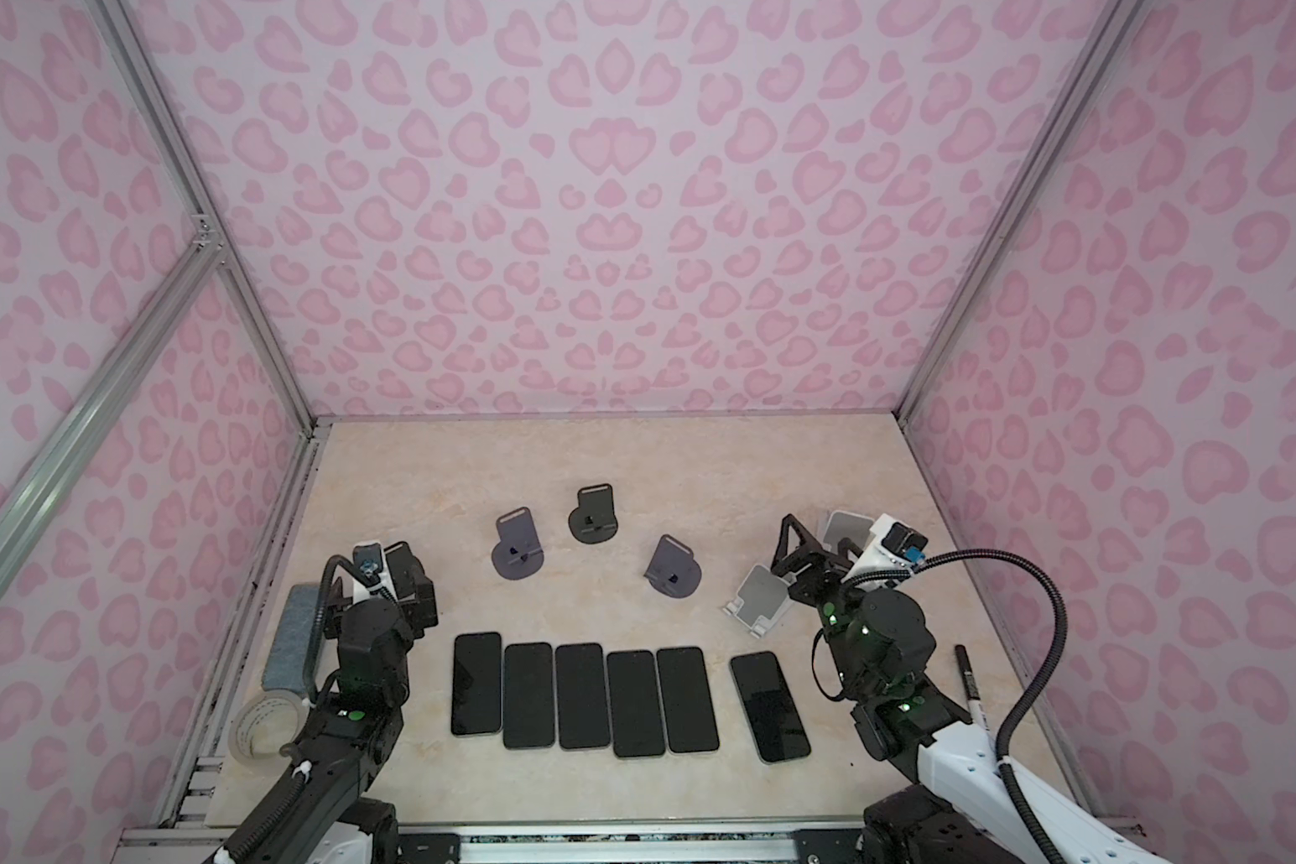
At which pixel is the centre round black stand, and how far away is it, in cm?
(593, 520), 102.3 cm
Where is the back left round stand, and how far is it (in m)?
(518, 554), 0.976 m
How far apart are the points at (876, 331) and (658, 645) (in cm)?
68.8
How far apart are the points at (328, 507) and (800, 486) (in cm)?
84.3
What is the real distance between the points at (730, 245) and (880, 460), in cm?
50.4
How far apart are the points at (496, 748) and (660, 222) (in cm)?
80.4
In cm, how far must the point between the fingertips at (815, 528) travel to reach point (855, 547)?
5.4
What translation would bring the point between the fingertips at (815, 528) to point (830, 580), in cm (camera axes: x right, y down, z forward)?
-1.9, 4.9, -9.1
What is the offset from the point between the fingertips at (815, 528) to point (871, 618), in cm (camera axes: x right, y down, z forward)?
-2.3, 6.7, -19.8
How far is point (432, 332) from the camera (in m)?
1.115
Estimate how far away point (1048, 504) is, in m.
0.926
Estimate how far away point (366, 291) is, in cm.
104.5
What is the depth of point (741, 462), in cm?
116.8
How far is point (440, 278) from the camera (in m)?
1.029
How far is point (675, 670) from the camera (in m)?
0.899
